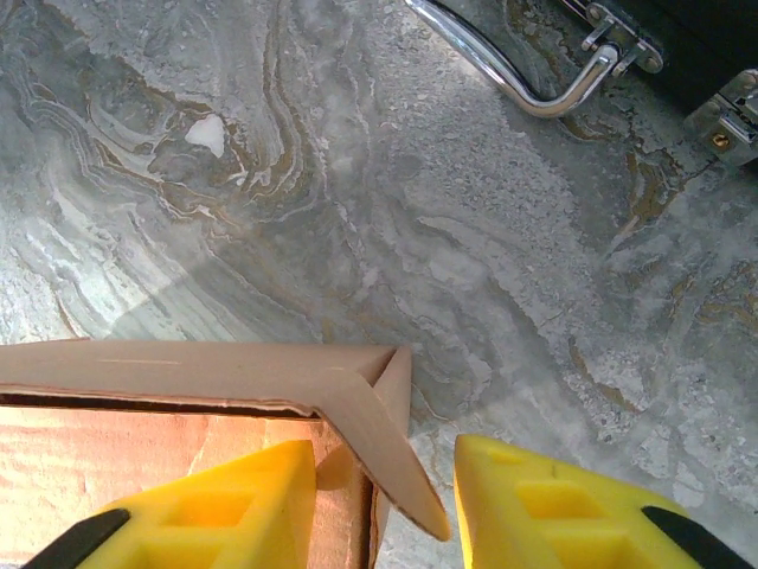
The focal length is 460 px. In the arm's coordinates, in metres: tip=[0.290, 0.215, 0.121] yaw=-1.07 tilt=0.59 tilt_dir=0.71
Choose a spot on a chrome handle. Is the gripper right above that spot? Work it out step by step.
Chrome handle: pixel (521, 83)
Spot straight below the gripper: (418, 400)
Gap right in the image ≈ 0.048 m
Gap up in the image ≈ 0.129 m
Image right, in the arm's axes = (cos(yaw), sin(yaw)) = (cos(-1.07), sin(-1.07)) = (0.480, -0.877)
Image up, in the arm's axes = (-sin(yaw), cos(yaw)) = (0.877, 0.480)
Move = gap right · image right + gap up · image up = 0.048 · (0.480, -0.877) + 0.129 · (0.877, 0.480) = (0.136, 0.020) m
Goal = tip + move = (0.290, 0.215) + (0.136, 0.020) = (0.426, 0.235) m
Distance to move = √(0.136² + 0.020²) = 0.137 m
Lined up (within 0.02 m)? 0.137 ≥ 0.02, so no
